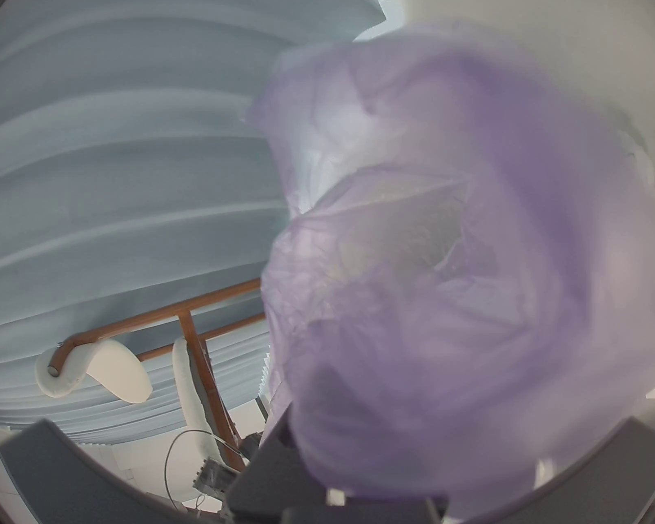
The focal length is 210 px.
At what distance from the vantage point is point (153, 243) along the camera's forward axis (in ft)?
1.285

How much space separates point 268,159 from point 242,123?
0.092 m

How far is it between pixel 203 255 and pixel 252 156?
0.251 metres

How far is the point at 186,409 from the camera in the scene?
305mm

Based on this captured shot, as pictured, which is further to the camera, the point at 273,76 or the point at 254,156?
the point at 254,156

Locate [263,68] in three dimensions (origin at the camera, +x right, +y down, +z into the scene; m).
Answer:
(-0.100, -0.289, 0.240)

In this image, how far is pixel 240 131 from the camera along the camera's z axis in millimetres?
361

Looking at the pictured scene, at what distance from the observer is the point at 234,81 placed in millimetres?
228

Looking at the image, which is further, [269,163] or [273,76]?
[269,163]

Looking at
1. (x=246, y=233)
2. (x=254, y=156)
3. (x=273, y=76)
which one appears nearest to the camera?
(x=273, y=76)

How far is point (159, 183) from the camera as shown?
0.300m

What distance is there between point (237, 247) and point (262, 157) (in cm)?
22.5

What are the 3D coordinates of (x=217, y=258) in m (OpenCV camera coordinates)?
(-0.264, -0.007, 0.477)

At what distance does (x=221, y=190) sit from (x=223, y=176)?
0.027 m

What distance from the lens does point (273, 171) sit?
1.393ft

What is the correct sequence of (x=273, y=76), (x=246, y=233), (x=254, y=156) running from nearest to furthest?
(x=273, y=76)
(x=254, y=156)
(x=246, y=233)

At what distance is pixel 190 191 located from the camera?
1.105 feet

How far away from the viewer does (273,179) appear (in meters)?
0.429

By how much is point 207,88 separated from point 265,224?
0.362 meters

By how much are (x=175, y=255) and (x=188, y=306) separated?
118mm

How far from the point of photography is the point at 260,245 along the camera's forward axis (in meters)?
0.541

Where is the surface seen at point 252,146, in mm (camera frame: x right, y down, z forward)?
(-154, -233, 385)
